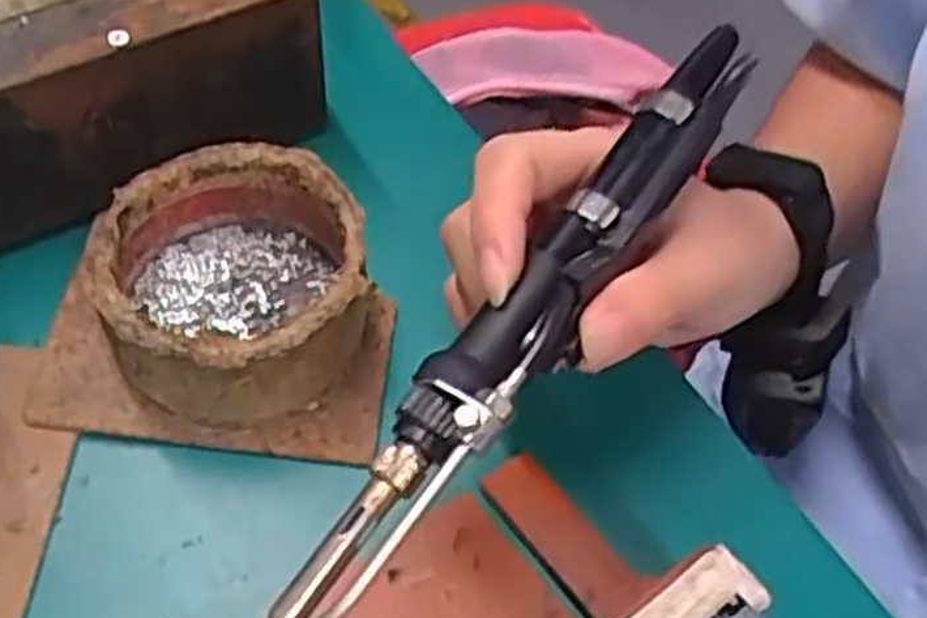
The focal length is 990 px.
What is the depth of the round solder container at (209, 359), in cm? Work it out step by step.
Edge pixels: (91, 288), (375, 288)
Real size ≈ 9.0 cm
Size in the image = 375 − 91 = 284 px
Depth = focal length × real size ÷ size in the image = 990 × 9.0 ÷ 284 = 31.4 cm
